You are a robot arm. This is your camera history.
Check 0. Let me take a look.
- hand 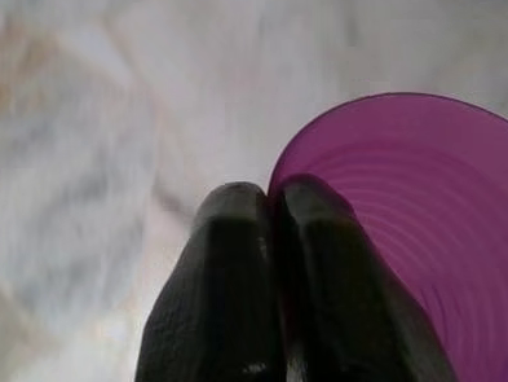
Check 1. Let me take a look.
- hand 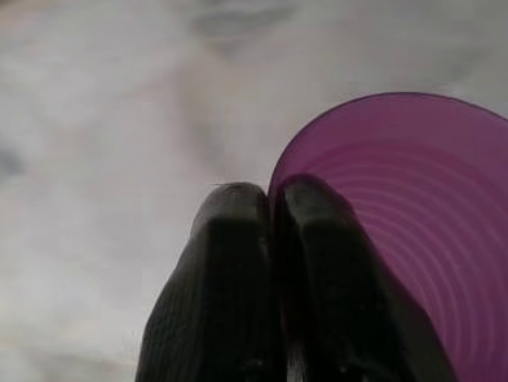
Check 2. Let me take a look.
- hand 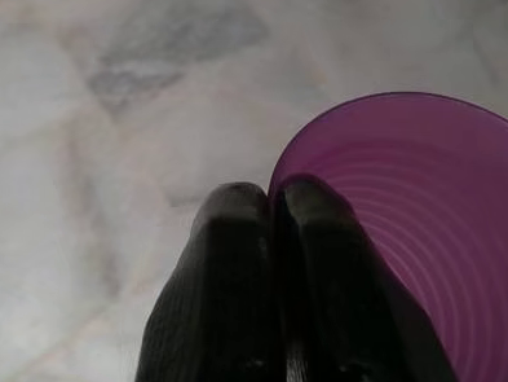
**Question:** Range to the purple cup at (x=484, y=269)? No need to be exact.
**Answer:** 0.13 m

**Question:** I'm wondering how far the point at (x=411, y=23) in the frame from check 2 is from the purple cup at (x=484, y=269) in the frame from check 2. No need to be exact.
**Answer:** 0.74 m

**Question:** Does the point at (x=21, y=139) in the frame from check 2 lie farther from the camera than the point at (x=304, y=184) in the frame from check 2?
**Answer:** Yes

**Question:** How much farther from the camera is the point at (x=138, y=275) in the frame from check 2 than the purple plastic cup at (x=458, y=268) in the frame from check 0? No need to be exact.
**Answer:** 0.58 m

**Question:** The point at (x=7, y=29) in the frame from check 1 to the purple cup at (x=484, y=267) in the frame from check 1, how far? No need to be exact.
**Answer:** 0.84 m

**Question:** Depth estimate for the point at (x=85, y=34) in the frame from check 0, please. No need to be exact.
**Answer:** 0.77 m

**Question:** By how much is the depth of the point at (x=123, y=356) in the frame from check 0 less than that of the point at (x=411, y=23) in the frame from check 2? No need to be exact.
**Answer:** 0.11 m

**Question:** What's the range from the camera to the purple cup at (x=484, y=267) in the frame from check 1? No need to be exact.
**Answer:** 0.13 m

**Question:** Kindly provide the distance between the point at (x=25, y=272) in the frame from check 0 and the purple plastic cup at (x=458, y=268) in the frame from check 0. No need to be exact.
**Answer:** 0.71 m

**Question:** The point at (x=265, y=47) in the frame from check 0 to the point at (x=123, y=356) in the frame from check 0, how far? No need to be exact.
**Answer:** 0.46 m

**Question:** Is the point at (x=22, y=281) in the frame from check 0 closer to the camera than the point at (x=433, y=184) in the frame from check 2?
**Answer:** No

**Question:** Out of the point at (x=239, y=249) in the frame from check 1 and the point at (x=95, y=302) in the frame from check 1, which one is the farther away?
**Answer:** The point at (x=95, y=302) in the frame from check 1

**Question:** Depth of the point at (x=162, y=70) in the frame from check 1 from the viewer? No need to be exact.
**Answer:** 0.77 m

